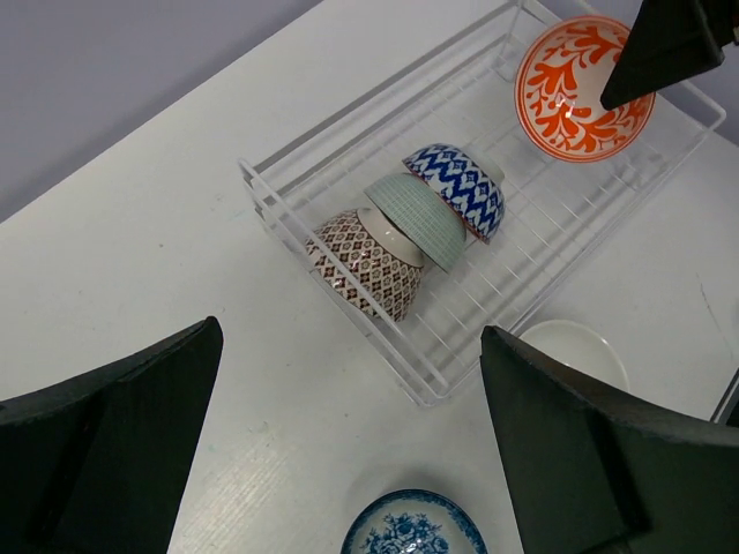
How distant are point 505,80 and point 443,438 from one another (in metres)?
0.475

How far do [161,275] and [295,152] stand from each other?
209mm

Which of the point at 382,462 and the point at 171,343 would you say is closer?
the point at 171,343

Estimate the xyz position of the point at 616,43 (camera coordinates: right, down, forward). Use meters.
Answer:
(0.189, -0.180, 0.340)

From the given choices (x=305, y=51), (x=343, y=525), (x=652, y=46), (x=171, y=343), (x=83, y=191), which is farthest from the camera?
(x=305, y=51)

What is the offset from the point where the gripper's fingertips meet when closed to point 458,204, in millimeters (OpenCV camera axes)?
(83, -82, 235)

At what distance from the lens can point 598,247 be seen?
1.728 ft

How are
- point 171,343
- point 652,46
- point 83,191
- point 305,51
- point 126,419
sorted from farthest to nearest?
point 305,51 > point 83,191 > point 652,46 > point 171,343 > point 126,419

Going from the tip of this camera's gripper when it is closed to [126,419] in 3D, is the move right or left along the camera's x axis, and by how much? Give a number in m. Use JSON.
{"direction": "left", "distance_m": 0.044}

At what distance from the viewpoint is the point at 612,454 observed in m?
0.069

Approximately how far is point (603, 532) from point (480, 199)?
339 millimetres

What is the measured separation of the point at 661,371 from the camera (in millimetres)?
475

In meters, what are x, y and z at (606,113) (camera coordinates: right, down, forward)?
(0.193, -0.135, 0.362)

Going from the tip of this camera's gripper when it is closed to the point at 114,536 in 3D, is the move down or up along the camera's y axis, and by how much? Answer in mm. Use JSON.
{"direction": "down", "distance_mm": 33}

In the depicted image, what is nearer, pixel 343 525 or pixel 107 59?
pixel 343 525

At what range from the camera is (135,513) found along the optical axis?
96 millimetres

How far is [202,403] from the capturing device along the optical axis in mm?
134

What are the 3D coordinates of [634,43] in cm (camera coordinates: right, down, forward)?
(18.7, -16.6, 31.2)

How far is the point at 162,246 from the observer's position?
1.618ft

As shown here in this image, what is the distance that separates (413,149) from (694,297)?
368 millimetres

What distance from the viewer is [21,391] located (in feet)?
1.409

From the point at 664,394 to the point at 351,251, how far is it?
368 mm

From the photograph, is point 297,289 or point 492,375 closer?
point 492,375

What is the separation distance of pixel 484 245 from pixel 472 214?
136 millimetres

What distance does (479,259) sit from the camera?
510mm

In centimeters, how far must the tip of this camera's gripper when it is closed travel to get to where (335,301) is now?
33.3

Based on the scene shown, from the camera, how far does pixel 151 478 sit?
10.3 centimetres
